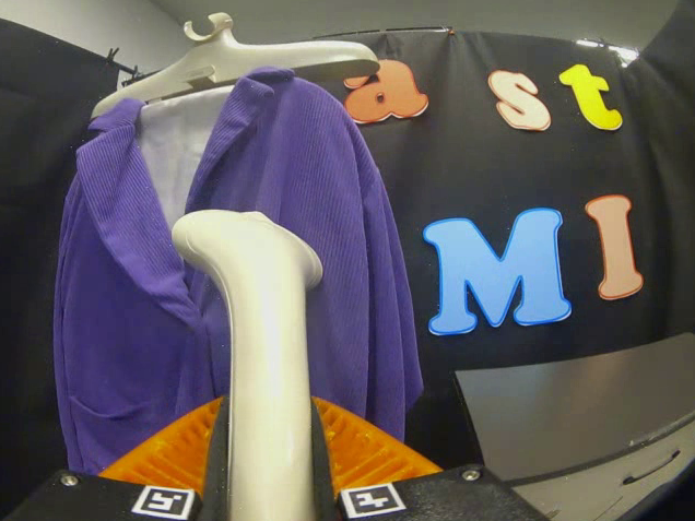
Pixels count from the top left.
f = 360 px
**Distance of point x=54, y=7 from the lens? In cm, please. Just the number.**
83.9

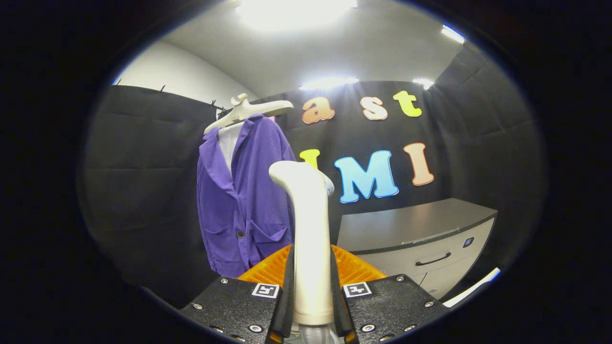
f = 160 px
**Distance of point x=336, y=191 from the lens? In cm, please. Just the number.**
90.9

